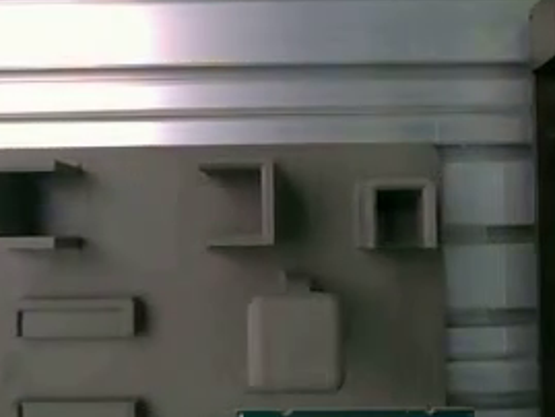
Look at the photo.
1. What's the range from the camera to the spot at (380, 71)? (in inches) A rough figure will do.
approx. 16in
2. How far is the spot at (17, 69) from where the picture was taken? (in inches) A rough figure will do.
approx. 16in
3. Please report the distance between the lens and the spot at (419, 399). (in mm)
approx. 385mm
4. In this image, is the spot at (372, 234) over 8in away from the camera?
yes
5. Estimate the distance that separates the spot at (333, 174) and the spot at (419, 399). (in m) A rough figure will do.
approx. 0.11m
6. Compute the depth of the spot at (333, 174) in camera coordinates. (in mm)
approx. 389mm
